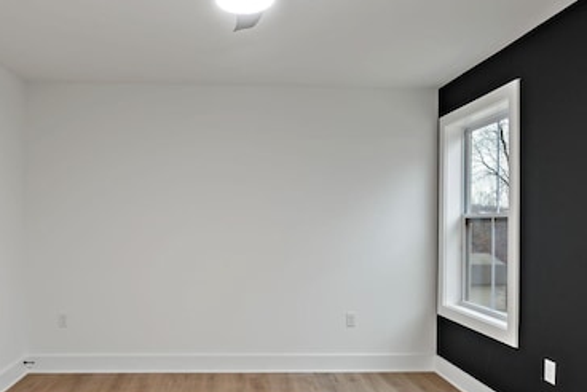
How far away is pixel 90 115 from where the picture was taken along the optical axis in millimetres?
4239

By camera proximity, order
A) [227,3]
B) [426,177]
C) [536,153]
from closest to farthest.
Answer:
1. [227,3]
2. [536,153]
3. [426,177]

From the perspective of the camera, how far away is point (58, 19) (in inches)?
113

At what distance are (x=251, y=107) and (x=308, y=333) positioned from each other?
2.06 m

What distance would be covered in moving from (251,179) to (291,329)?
1.37 m

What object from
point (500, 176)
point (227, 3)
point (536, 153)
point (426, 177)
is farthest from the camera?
point (426, 177)

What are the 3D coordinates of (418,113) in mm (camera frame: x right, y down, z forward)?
(1091, -719, 4618)

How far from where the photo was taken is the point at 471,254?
171 inches

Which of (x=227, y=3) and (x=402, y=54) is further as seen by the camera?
(x=402, y=54)

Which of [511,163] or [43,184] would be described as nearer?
[511,163]

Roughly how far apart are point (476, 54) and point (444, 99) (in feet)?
2.67

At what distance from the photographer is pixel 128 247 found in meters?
4.23

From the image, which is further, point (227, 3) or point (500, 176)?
point (500, 176)

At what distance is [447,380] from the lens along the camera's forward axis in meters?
4.19

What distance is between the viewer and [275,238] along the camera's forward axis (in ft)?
14.4

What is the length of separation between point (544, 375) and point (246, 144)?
2.78m

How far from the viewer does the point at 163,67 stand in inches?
151

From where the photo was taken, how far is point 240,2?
2.04 metres

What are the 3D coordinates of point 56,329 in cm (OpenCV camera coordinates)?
(-206, 115, 409)

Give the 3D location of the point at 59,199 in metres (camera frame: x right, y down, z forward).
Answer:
(-2.03, 0.03, 4.17)

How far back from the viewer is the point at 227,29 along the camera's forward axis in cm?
311

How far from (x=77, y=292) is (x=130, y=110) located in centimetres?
165

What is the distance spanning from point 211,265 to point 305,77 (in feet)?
5.84
